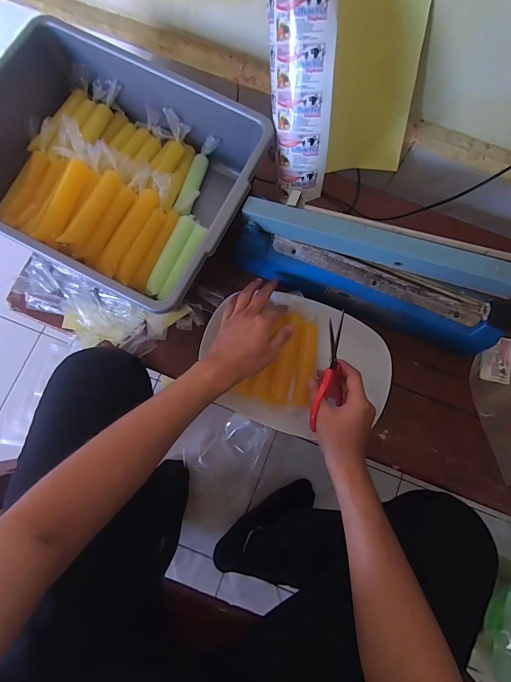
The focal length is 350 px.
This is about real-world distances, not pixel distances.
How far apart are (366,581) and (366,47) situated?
0.664 meters

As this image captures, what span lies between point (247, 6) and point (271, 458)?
820mm

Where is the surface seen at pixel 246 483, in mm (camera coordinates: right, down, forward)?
(-20, 319, 783)

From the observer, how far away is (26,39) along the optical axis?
1.629 feet

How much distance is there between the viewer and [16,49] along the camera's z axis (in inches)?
19.26

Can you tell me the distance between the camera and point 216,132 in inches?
20.42

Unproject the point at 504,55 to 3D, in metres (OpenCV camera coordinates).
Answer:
(0.344, -0.394, 0.465)

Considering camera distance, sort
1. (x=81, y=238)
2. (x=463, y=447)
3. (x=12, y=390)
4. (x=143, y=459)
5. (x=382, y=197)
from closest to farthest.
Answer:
(x=143, y=459) → (x=81, y=238) → (x=463, y=447) → (x=382, y=197) → (x=12, y=390)

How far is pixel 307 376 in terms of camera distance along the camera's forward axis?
51.6 cm

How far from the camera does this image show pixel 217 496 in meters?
0.779

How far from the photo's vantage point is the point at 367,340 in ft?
1.730

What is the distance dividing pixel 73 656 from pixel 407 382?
1.962 ft

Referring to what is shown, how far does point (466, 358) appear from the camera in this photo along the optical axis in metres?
0.524

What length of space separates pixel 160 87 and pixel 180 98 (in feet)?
0.104

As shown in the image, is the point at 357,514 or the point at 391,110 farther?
the point at 391,110

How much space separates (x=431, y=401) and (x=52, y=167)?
681 millimetres

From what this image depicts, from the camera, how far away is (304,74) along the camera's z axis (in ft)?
1.318

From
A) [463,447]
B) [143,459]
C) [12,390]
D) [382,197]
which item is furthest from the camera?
[12,390]

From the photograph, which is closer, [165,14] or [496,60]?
[496,60]

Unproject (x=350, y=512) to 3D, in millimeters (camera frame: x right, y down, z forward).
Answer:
(108, 195, 398)

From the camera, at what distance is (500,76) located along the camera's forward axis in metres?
0.481

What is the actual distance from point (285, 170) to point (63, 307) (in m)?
0.389

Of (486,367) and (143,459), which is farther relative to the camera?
(486,367)
